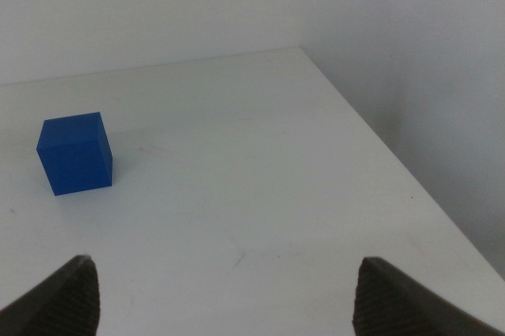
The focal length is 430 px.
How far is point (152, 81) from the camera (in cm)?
57.9
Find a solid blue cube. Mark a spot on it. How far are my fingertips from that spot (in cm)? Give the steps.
Where the fingertips would meet: pixel (225, 288), depth ≈ 11.9 cm
Solid blue cube: pixel (74, 150), depth ≈ 36.0 cm
Forward = object depth − fingertip depth = 36.0 − 11.9 = 24.1 cm
Right of the fingertips ≈ -11.2 cm
Down from the fingertips ≈ -5.1 cm
Distance = √(forward² + right² + down²) = √(24.1² + (-11.2)² + (-5.1)²) = 27.1 cm
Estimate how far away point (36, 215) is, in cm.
36.8
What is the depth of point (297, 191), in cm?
36.1
